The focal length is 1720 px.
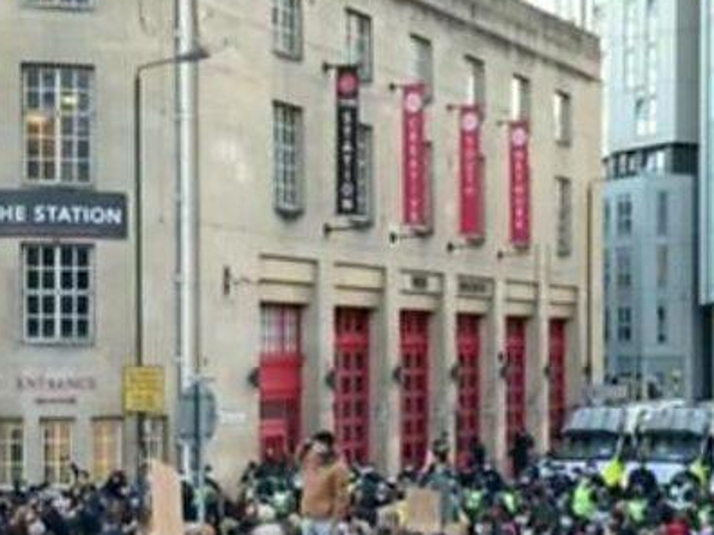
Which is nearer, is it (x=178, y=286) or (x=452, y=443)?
(x=178, y=286)

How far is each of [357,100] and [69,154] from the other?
26.3 ft

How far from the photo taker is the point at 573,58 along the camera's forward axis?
54005mm

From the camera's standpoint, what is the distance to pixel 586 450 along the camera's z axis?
3958 cm

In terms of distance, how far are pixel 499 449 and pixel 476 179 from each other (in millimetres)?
7853

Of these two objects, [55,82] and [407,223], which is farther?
[407,223]

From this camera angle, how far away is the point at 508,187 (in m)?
49.3

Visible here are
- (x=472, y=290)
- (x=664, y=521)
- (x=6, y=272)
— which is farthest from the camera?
(x=472, y=290)

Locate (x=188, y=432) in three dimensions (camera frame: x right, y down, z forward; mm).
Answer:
(-2029, 2010, 21083)

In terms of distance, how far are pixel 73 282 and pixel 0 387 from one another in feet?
8.09

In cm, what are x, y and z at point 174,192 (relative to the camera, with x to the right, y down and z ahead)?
(-366, -150, 3534)

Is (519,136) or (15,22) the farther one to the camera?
(519,136)

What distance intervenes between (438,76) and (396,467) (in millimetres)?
10410

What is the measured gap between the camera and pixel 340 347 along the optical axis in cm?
4184

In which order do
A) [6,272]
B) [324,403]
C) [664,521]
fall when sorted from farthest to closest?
[324,403], [6,272], [664,521]

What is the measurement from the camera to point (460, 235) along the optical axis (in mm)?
46352

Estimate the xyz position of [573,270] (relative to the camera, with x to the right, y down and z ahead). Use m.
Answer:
(6.90, 0.08, 54.60)

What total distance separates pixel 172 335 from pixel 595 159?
2459 centimetres

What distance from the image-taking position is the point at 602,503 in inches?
982

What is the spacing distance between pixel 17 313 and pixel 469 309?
54.8 ft

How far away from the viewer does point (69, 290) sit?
34.2 meters

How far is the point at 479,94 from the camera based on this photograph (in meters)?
48.1

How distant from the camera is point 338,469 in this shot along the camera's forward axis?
17772mm
